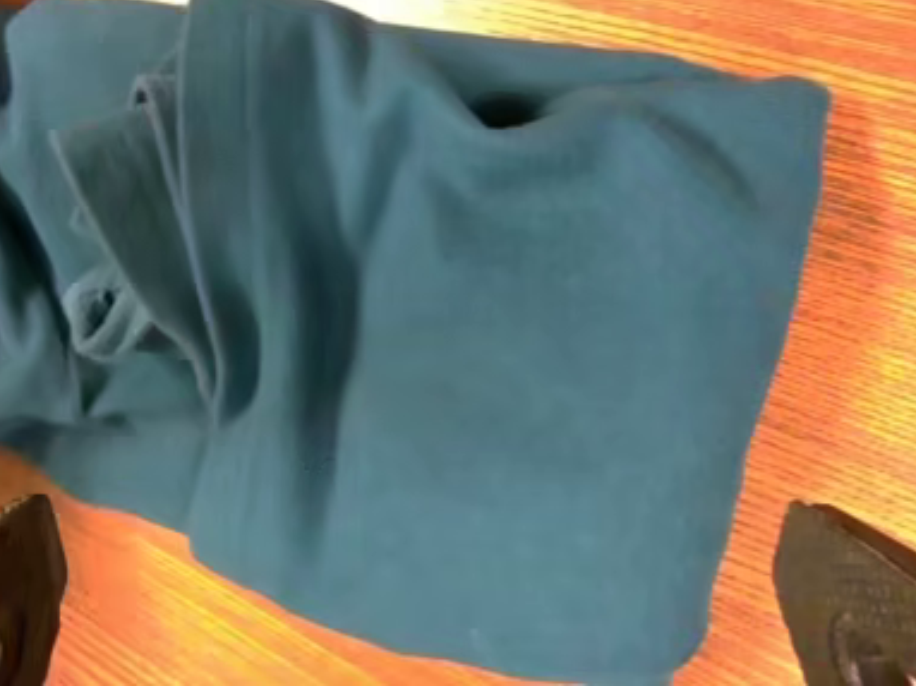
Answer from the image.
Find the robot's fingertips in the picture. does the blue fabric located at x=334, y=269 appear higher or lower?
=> The blue fabric located at x=334, y=269 is higher in the picture.
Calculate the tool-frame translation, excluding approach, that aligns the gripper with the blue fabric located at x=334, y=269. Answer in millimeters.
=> It's 29mm to the left and 23mm down.
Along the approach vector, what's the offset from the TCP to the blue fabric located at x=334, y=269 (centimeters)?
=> Something like 12.2cm.
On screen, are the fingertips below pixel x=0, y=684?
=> No.
